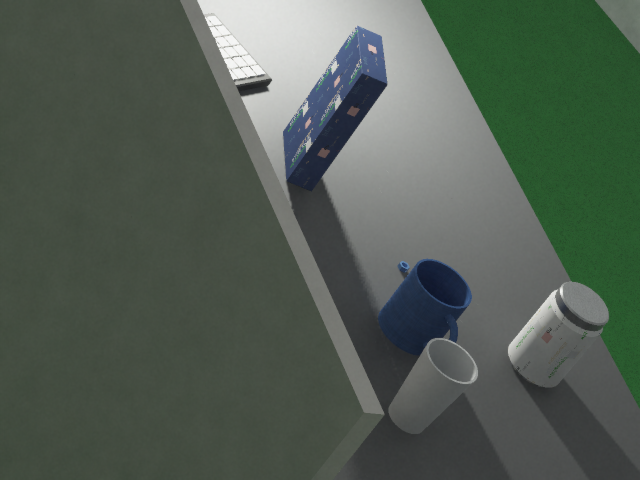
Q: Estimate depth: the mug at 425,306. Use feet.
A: 9.6ft
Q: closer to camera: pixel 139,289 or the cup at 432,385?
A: pixel 139,289
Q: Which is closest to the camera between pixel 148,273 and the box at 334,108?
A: pixel 148,273
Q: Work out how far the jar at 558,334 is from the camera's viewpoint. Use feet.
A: 9.8ft
